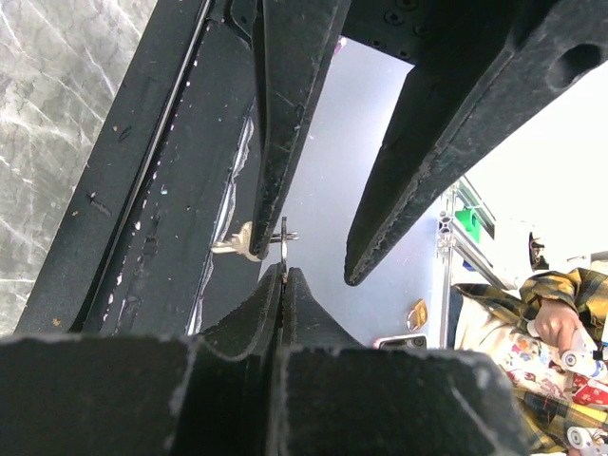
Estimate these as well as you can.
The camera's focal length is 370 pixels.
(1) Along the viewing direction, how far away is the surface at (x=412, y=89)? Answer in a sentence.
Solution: That's 11.0 cm.
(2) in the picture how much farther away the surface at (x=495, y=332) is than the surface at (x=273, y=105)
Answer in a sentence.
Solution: My estimate is 82.1 cm.
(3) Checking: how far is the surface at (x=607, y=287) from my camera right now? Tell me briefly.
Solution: Estimated at 81.4 cm.
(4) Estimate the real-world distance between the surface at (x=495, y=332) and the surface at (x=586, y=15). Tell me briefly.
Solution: Straight line: 98.3 cm.
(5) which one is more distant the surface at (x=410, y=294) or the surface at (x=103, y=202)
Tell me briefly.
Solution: the surface at (x=410, y=294)
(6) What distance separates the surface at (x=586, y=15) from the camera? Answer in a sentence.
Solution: The camera is 6.2 cm from the surface at (x=586, y=15).
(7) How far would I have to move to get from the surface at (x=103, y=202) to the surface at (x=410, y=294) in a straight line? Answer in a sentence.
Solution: The distance is about 44.4 cm.
